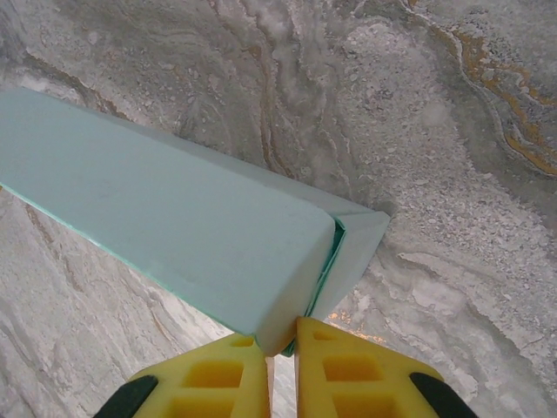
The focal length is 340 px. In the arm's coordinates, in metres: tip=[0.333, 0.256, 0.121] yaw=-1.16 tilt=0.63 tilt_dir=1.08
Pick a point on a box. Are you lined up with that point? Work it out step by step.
Box: at (175, 219)
Where the gripper would land, going straight down: (283, 338)
Error right in the image ~ -0.026 m
Error up in the image ~ 0.033 m
Image right, in the arm's axes = (cos(yaw), sin(yaw)) = (cos(-1.16), sin(-1.16)) = (0.399, -0.917)
Image up, in the arm's axes = (-sin(yaw), cos(yaw)) = (0.917, 0.399)
Move = error right * image right + error up * image up = -0.026 * (0.399, -0.917) + 0.033 * (0.917, 0.399) = (0.020, 0.037) m
Target = tip + move = (0.333, 0.256) + (0.020, 0.037) = (0.353, 0.293) m
Length of the move = sqrt(0.020**2 + 0.037**2) = 0.042 m
Lined up (within 0.02 m)? 0.042 >= 0.02, so no
